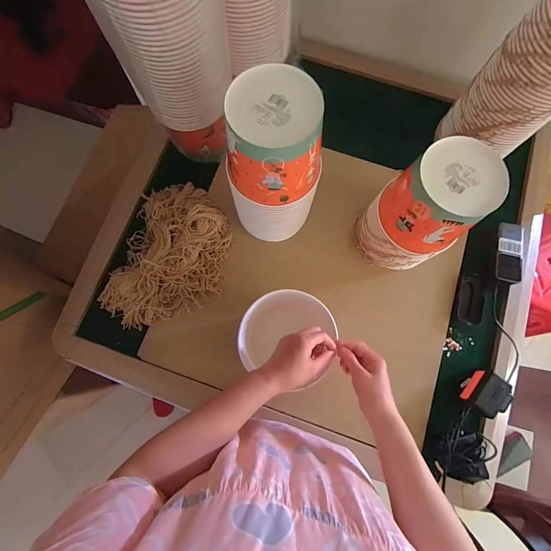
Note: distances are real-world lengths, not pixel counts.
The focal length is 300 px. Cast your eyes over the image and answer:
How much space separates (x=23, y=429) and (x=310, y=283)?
2.890 feet

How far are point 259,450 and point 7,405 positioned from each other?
2.286ft

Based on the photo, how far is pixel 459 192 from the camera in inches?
17.41

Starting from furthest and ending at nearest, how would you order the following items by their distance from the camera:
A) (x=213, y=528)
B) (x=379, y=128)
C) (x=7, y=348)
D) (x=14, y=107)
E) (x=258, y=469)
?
(x=14, y=107), (x=379, y=128), (x=7, y=348), (x=258, y=469), (x=213, y=528)

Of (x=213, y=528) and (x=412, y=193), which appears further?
(x=412, y=193)

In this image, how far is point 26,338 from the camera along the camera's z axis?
26.10 inches

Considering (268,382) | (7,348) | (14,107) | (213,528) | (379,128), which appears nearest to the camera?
(213,528)

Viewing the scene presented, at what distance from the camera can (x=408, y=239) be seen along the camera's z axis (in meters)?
0.524

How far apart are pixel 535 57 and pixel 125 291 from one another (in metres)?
0.822

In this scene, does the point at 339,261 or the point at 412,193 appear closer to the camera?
the point at 412,193

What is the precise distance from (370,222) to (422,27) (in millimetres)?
517

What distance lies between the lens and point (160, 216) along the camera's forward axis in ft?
2.008

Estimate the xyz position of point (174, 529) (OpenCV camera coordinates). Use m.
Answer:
(-0.085, 0.214, 0.251)

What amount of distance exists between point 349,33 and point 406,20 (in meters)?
0.131

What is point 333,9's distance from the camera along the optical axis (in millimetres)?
710

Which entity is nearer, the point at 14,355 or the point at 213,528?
the point at 213,528

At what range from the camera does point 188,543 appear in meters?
0.234

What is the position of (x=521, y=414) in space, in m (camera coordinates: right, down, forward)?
(0.806, 0.456, 0.978)

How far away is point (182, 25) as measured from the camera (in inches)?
15.29

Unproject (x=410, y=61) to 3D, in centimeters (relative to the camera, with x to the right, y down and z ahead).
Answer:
(33.7, -53.3, 74.3)

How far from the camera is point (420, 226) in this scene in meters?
0.480

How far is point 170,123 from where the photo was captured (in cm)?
57.1

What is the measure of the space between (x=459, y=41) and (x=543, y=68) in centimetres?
30.9
